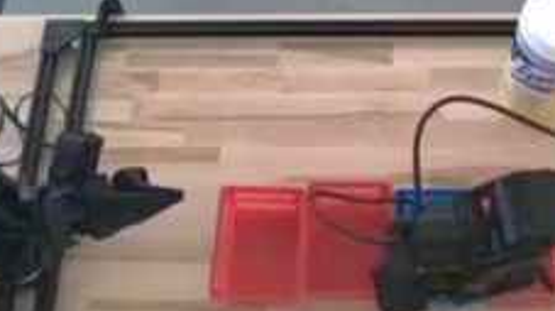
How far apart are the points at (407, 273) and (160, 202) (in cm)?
27.0
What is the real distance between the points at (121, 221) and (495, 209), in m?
0.384
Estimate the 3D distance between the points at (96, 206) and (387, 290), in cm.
31.4
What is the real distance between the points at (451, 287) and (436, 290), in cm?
2.3
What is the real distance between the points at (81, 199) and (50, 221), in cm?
4.2
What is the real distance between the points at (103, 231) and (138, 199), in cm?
4.8
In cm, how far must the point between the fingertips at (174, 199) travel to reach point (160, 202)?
2.8
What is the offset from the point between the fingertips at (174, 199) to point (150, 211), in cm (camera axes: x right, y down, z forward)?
-1.9, 1.1, -2.7
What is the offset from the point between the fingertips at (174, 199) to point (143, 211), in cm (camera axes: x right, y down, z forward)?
-2.7, 1.1, -2.7
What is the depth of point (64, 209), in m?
0.760
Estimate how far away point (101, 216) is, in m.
0.810
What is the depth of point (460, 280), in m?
0.808
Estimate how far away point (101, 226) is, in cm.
80.7
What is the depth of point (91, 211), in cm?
79.4
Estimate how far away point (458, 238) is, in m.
0.736
